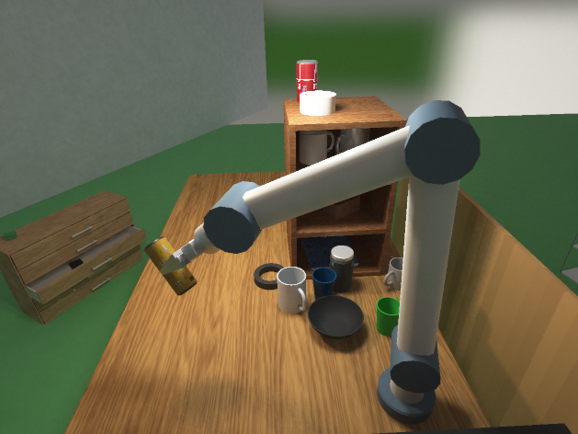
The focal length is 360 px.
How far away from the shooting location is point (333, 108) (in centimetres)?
101.3

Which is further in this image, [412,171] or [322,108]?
[322,108]

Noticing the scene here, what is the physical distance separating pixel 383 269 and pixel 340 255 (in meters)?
0.208

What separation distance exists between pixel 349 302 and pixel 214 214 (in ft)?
1.909

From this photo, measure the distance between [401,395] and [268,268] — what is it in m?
0.585

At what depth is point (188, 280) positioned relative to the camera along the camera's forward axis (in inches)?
31.52

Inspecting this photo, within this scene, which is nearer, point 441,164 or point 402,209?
point 441,164

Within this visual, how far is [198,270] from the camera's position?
1242 millimetres

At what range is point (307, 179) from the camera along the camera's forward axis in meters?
0.570

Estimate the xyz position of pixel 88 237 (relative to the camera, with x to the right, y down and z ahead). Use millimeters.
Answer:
(-1175, 122, 2091)

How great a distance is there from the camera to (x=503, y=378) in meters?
1.173

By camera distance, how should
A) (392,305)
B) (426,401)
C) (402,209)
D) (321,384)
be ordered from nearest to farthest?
1. (426,401)
2. (321,384)
3. (392,305)
4. (402,209)

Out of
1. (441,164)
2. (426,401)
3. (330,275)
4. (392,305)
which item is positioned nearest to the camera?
(441,164)

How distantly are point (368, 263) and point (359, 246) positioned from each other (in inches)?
3.97

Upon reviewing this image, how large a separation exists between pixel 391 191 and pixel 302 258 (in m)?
0.400

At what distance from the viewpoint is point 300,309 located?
103.7 cm

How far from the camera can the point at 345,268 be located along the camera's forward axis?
1076mm

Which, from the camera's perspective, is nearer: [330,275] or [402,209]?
[330,275]

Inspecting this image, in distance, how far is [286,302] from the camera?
1.041 meters

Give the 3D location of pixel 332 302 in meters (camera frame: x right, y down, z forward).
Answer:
(0.127, 0.250, 1.052)

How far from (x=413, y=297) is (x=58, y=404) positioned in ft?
5.595

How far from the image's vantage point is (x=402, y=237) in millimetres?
2080

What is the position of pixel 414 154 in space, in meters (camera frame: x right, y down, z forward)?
(0.174, -0.087, 0.497)
